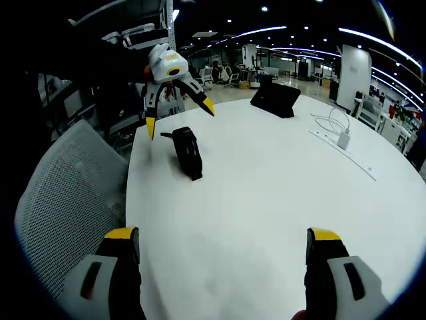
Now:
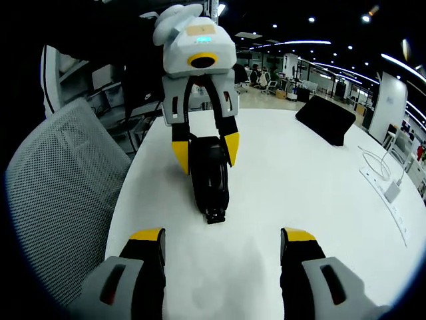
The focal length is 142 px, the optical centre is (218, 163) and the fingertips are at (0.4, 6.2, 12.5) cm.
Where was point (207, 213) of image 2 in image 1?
[191, 174]
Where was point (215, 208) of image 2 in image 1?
[194, 170]
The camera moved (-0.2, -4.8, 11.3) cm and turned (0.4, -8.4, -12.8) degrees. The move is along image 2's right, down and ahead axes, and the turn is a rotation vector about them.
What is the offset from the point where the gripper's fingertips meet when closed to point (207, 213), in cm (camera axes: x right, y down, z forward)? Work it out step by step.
Same point in image 1: (191, 174)
Lens distortion: too large to triangulate
Depth: about 17.0 cm
Right of the camera: about -1.4 cm
Down from the camera: about 6.3 cm
Offset = (right, down, depth) - fingertips = (-1.4, 6.3, 17.0) - (0.4, 6.2, 12.5) = (-1.8, 0.1, 4.5) cm
Between the fingers? no
